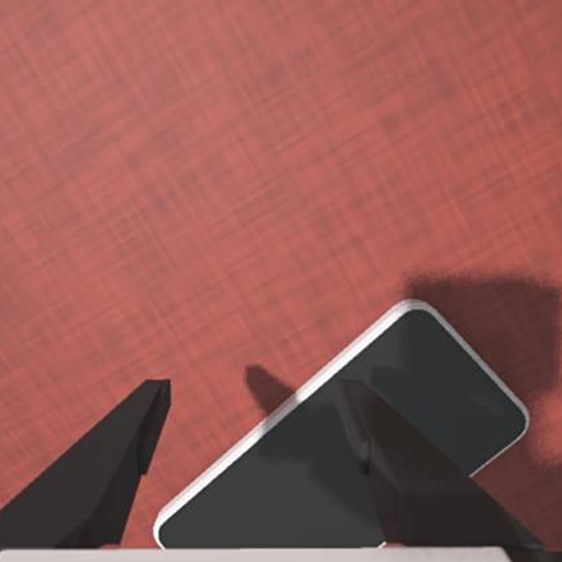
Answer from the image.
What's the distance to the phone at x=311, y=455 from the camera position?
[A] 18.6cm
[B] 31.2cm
[A] 18.6cm

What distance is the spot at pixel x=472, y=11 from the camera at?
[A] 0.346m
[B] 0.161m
[B] 0.161m

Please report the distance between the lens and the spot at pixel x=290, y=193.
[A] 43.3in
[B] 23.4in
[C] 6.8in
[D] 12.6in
[C] 6.8in

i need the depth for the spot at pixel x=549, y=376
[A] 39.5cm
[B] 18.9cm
[B] 18.9cm

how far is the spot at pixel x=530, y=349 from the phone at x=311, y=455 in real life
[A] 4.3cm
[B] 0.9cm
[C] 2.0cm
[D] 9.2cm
[D] 9.2cm

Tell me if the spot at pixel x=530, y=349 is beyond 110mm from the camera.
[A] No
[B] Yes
[B] Yes

